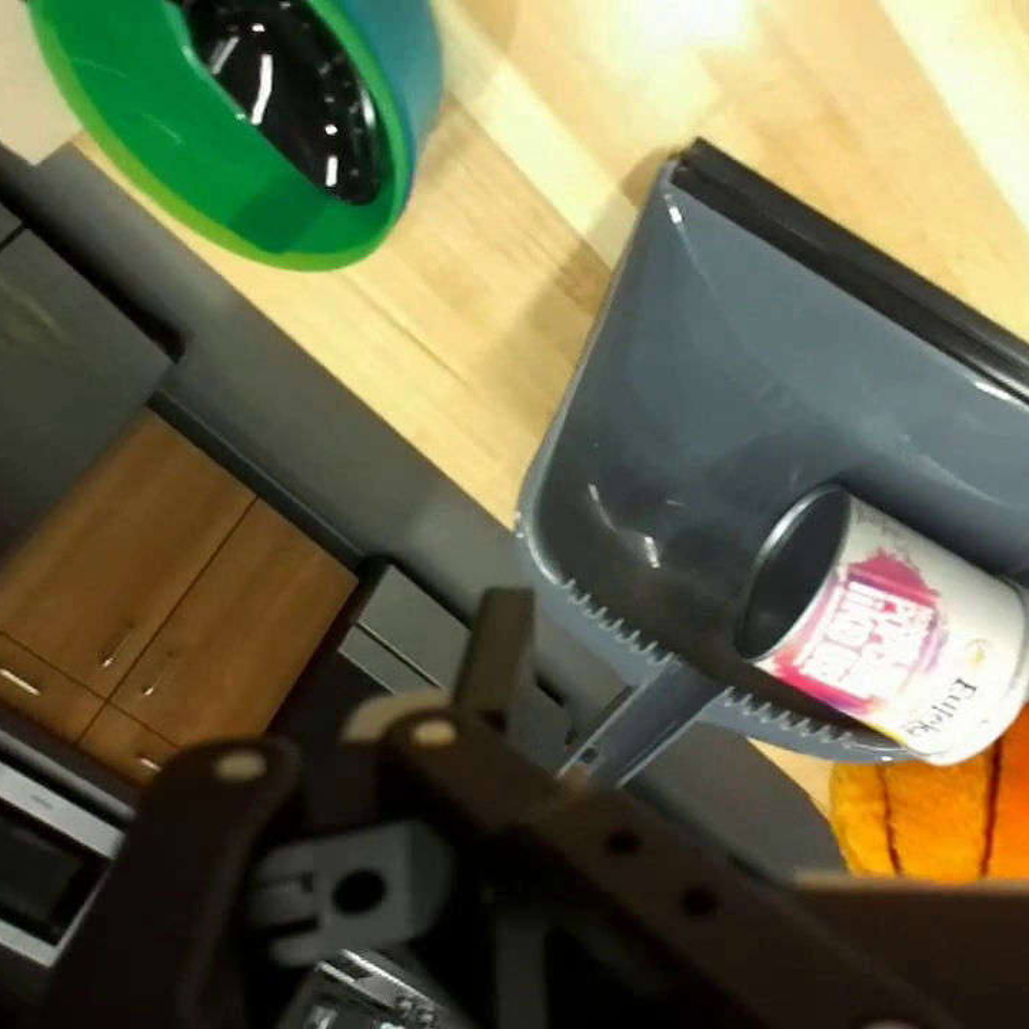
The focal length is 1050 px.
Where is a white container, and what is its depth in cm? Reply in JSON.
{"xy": [928, 645], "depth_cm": 37.7}
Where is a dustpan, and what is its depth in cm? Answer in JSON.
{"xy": [789, 349], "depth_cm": 37.2}
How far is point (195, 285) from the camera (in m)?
2.09
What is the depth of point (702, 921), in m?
0.08
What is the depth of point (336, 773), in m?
0.11
